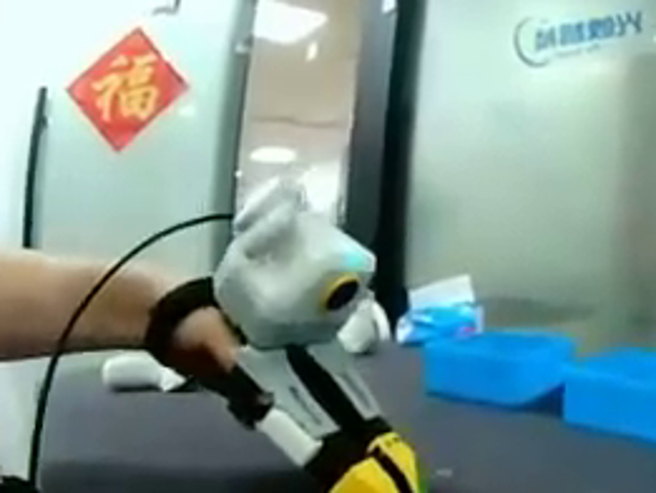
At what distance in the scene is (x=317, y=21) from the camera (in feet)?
5.12

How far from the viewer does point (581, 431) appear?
1.289 feet

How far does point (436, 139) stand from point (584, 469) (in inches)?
31.16

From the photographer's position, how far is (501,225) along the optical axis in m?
0.86

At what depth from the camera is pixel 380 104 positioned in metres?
1.08

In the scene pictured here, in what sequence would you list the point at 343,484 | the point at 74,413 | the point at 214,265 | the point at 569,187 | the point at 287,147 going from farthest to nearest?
the point at 214,265
the point at 287,147
the point at 569,187
the point at 74,413
the point at 343,484

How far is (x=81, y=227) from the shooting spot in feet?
5.53

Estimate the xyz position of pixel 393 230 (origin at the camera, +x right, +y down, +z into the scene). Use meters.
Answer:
(0.132, -0.033, 1.081)

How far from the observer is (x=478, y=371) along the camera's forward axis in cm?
49.9

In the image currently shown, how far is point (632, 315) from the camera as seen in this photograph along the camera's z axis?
642 mm

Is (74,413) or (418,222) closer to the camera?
(74,413)

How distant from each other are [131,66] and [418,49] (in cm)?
113.2

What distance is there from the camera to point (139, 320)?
0.33m

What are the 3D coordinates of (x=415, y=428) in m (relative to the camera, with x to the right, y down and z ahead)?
(0.072, 0.154, 0.427)

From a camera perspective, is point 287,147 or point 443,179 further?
point 287,147

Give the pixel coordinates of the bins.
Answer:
(644, 391)

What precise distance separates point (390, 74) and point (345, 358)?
867mm

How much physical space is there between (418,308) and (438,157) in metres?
0.31
